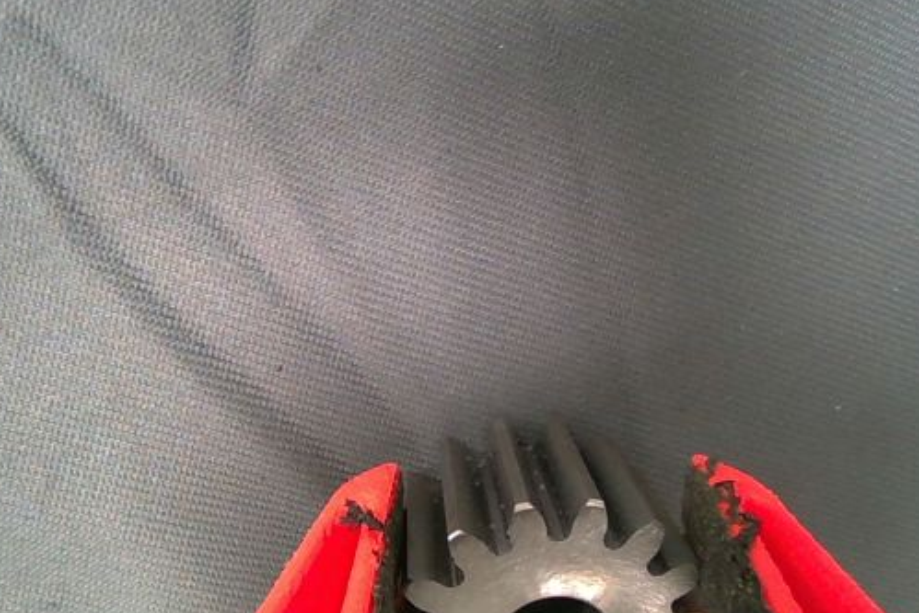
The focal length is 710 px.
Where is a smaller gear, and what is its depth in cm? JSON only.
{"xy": [547, 612], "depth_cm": 8.9}
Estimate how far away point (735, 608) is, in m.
0.08
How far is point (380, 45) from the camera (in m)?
0.09
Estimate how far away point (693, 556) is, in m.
0.08
